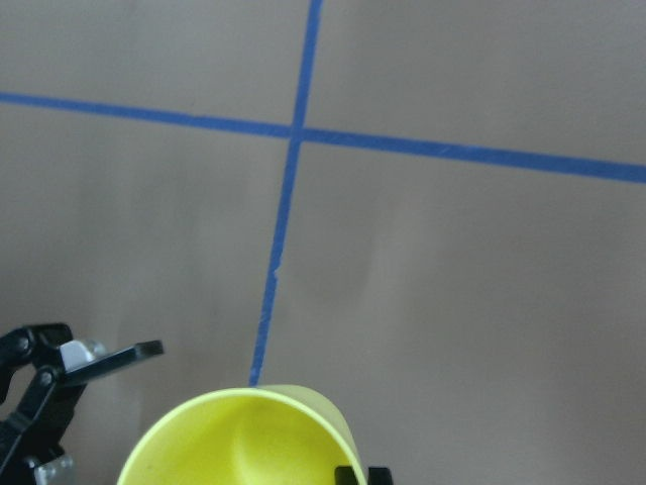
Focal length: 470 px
Which is farther from the spot the photo was taken from, the spot at (619,92) or the spot at (384,144)?
spot at (384,144)
Can you tell how far the spot at (248,309) is from the camera in millimetres? No need to be exact. Number only.
362
What is the true 3D distance from the spot at (336,216) to the spot at (384,144) in millimetres? No need to be exact. Number only.
59
From the spot at (530,393), how far is the spot at (619,92) in millimetres? No need to be exact. Number only.
183
What's the range from the camera to the spot at (425,123) in millimetres? No need to be exact. Number only.
301
what is distance between the spot at (241,305) and the spot at (425,123)
(in millimetres) No need to be exact. Number only.
192
